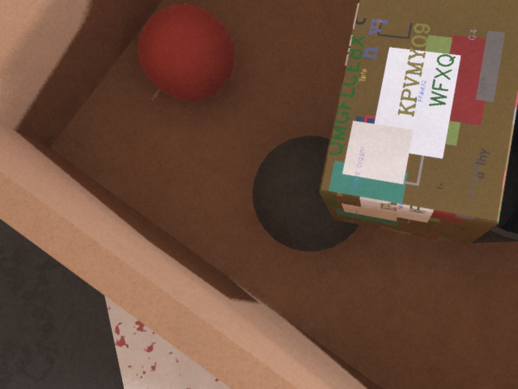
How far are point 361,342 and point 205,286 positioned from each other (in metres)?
0.170

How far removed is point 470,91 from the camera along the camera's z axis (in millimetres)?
222

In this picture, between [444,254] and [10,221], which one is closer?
[10,221]

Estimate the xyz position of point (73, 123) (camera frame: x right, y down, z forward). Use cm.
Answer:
(-12.8, -4.9, 39.5)

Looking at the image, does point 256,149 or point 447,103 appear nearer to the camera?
point 447,103

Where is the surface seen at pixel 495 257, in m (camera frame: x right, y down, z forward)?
(0.160, 0.042, 0.387)

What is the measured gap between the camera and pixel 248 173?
0.392 metres

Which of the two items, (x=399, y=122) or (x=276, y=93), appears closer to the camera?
(x=399, y=122)

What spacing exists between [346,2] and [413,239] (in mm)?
172

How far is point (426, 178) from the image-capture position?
22.0 centimetres

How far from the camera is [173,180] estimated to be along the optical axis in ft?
1.283

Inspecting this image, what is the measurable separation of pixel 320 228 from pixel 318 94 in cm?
11.4

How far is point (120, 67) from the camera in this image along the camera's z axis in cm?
39.9

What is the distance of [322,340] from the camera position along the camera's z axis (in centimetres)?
38.1

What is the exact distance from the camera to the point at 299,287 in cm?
38.4

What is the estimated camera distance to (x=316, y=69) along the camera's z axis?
39.9cm

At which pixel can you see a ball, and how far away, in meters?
(297, 197), 0.321 meters

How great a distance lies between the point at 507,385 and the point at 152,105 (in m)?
0.303
